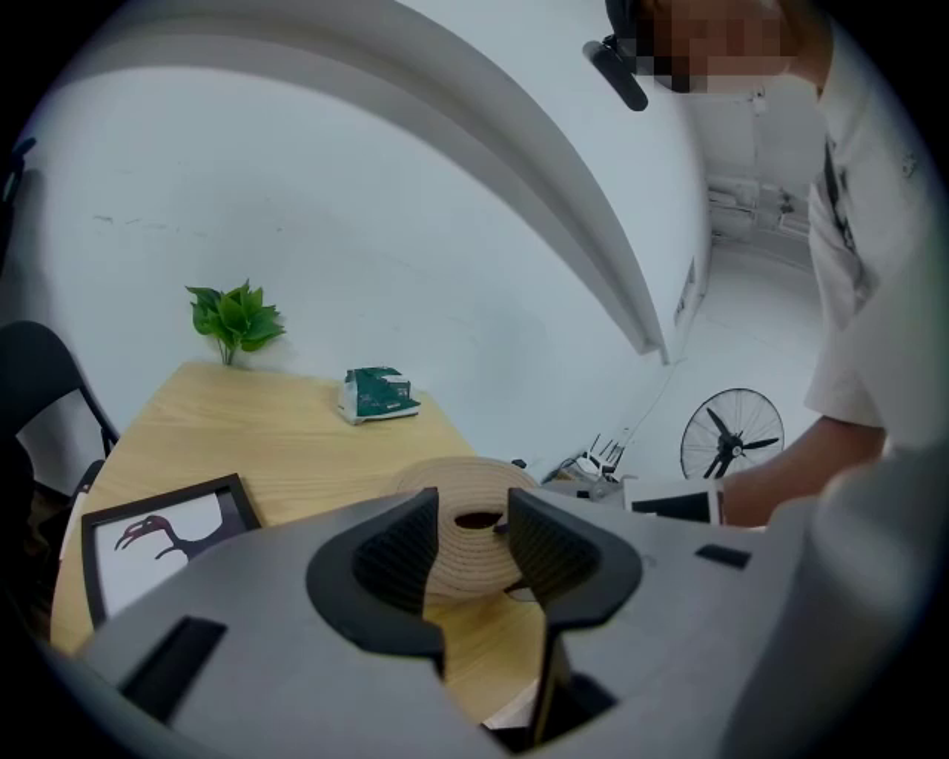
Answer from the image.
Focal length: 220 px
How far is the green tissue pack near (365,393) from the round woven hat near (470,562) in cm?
33 centimetres
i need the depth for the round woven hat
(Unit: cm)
18 centimetres
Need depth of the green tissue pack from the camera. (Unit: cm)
39 centimetres
